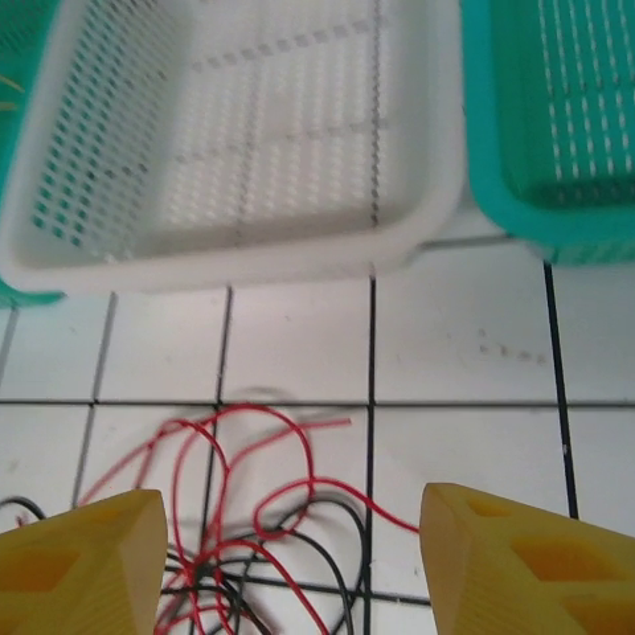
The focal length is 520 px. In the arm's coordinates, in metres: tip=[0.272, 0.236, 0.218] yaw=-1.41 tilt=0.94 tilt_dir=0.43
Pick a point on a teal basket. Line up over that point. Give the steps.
Teal basket: pixel (584, 89)
Where the gripper would land: (430, 541)
Offset right in the picture ≈ 0.130 m
Offset up in the picture ≈ 0.257 m
Picture right, in the arm's axes = (cos(yaw), sin(yaw)) = (cos(-1.41), sin(-1.41)) = (0.160, -0.987)
Picture up, in the arm's axes = (-sin(yaw), cos(yaw)) = (0.987, 0.160)
Move = offset right * picture right + offset up * picture up = 0.130 * (0.160, -0.987) + 0.257 * (0.987, 0.160) = (0.274, -0.087) m
Target = tip + move = (0.272, 0.236) + (0.274, -0.087) = (0.546, 0.149) m
Distance to move = sqrt(0.274^2 + (-0.087)^2) = 0.287 m
Lined up before the move (within 0.02 m)? 0.287 >= 0.02, so no
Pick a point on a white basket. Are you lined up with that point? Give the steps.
White basket: pixel (213, 142)
Where the gripper would land: (430, 541)
Offset right in the picture ≈ -0.126 m
Offset up in the picture ≈ 0.296 m
Picture right, in the arm's axes = (cos(yaw), sin(yaw)) = (cos(-1.41), sin(-1.41)) = (0.160, -0.987)
Picture up, in the arm's axes = (-sin(yaw), cos(yaw)) = (0.987, 0.160)
Move = offset right * picture right + offset up * picture up = -0.126 * (0.160, -0.987) + 0.296 * (0.987, 0.160) = (0.272, 0.172) m
Target = tip + move = (0.272, 0.236) + (0.272, 0.172) = (0.544, 0.408) m
Distance to move = sqrt(0.272^2 + 0.172^2) = 0.322 m
Lined up (within 0.02 m)? 0.322 >= 0.02, so no
